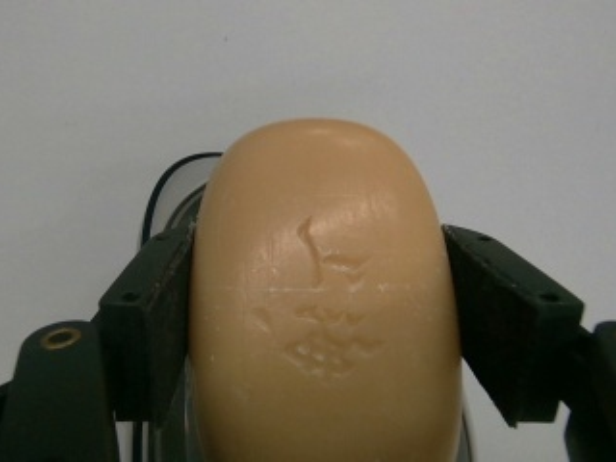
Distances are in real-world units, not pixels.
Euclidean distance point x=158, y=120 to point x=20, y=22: 4.2 inches
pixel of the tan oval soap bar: x=326, y=308
